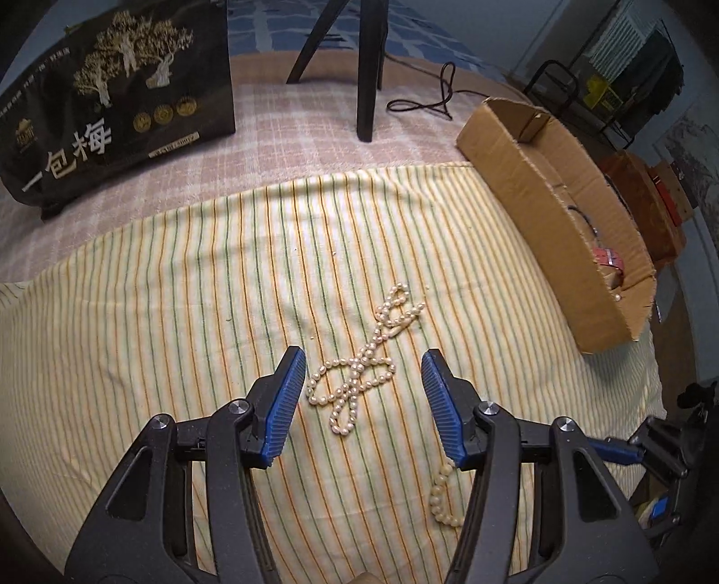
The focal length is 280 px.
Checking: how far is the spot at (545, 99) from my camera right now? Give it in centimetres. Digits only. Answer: 136.9
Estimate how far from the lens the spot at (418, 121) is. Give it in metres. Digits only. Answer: 0.258
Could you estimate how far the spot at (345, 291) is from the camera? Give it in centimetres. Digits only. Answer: 16.8
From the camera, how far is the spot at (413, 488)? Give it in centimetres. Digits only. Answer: 13.3
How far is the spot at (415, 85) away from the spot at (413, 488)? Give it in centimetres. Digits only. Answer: 42.3
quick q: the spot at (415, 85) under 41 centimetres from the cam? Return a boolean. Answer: True
